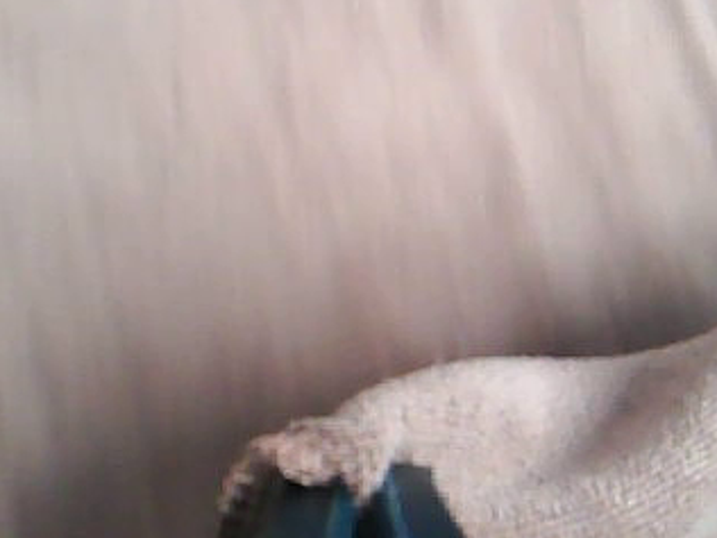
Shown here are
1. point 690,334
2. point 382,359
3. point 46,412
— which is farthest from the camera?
point 690,334

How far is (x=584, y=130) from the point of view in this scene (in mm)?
350

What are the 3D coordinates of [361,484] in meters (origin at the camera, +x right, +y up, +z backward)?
(0.000, -0.021, -0.111)

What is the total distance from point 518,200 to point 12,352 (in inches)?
6.03

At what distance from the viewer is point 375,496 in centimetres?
10.8

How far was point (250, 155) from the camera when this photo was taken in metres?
0.286

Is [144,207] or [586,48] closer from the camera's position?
[144,207]

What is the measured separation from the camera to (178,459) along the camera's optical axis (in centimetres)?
25.2

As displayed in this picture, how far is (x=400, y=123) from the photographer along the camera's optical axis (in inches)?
12.33

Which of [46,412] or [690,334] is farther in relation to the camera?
[690,334]

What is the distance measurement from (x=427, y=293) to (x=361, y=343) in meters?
0.027

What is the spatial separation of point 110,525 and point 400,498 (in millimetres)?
148

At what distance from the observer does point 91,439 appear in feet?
0.800

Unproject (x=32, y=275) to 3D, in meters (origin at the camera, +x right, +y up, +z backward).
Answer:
(-0.072, -0.001, -0.248)

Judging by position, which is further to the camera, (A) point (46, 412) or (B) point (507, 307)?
(B) point (507, 307)

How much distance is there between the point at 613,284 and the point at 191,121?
13.7 cm

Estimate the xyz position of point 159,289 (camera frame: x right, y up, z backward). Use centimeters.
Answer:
(-4.7, -0.5, -26.2)

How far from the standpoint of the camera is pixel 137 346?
25.5 cm

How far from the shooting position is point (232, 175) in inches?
11.07

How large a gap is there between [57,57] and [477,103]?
124 mm

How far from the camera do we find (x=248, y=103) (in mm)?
290

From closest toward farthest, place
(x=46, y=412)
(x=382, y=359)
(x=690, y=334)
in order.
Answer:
(x=46, y=412)
(x=382, y=359)
(x=690, y=334)

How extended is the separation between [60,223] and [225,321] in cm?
4.5
